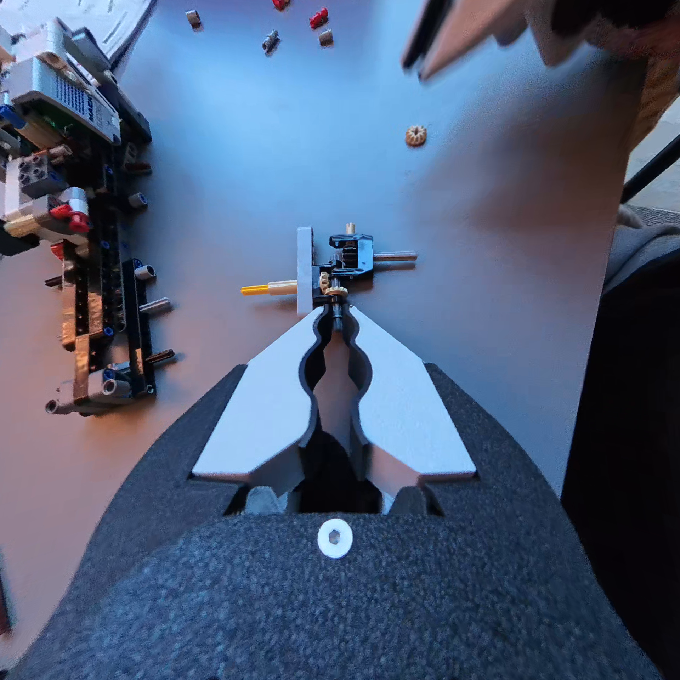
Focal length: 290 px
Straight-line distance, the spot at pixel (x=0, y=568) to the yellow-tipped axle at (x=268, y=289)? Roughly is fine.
About 20 cm
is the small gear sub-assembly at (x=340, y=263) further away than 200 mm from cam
No
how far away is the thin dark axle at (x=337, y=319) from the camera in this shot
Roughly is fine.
About 13 cm
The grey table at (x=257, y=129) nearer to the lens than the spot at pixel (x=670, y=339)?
No
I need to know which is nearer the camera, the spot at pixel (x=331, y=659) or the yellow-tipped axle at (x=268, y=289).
The spot at pixel (x=331, y=659)
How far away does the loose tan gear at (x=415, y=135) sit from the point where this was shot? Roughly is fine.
About 17 cm
